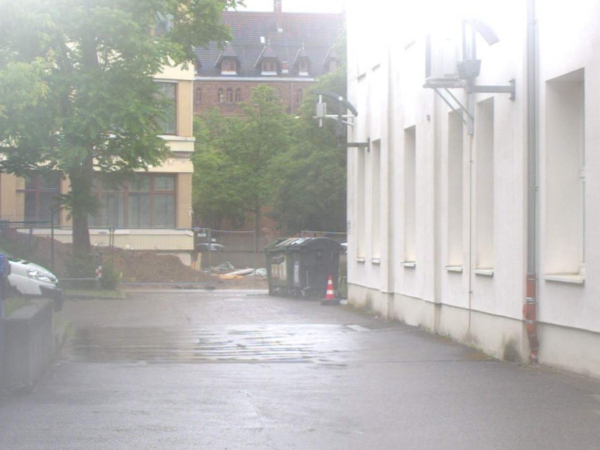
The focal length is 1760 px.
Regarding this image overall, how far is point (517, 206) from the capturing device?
2242 centimetres

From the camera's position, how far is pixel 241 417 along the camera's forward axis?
15127mm

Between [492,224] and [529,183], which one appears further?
[492,224]

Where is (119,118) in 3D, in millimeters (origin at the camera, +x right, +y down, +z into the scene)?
(-4702, -2772, 45883)

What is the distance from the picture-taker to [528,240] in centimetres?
2178

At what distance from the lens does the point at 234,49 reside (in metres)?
50.2

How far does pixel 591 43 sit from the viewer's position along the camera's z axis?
19.4 meters

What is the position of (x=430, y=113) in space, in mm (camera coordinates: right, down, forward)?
(2139, -1802, 28950)

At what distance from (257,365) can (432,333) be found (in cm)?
572

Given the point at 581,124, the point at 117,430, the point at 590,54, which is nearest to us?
the point at 117,430

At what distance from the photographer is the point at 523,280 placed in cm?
2200

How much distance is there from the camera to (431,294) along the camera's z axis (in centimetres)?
2886

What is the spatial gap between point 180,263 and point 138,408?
172ft

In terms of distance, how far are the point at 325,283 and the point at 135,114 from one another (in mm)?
8171

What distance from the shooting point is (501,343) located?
76.3 ft

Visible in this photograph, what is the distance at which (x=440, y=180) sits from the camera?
27.4 metres

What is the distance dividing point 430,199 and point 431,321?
2242 millimetres

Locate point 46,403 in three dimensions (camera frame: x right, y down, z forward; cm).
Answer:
(-228, 160, 1578)

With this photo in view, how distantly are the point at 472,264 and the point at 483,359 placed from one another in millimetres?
3525

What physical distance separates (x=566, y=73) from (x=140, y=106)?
1033 inches

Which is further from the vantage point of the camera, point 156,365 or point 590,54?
point 156,365

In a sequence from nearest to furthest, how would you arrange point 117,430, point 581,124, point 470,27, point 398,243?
point 117,430 < point 581,124 < point 470,27 < point 398,243

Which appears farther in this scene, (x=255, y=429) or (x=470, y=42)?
(x=470, y=42)
